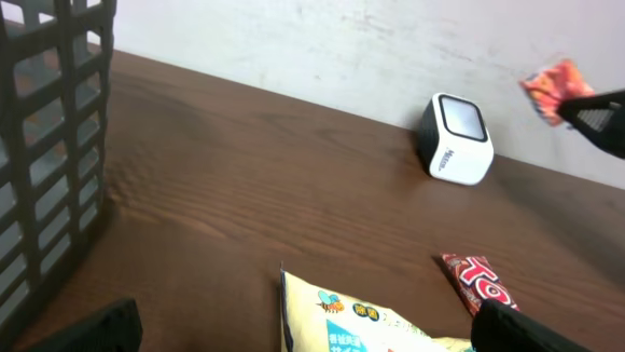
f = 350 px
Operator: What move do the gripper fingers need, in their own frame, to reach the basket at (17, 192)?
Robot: Left: 12.1 centimeters; up: 0.8 centimeters; forward: 6.1 centimeters.
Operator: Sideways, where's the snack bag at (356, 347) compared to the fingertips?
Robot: Right: 3.0 centimeters.
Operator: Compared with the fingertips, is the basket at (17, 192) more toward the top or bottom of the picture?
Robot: Top.
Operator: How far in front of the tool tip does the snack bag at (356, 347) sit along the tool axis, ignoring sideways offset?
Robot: 7.0 centimeters.
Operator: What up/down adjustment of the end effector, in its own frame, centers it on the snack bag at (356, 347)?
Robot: Down: 9.4 centimeters.
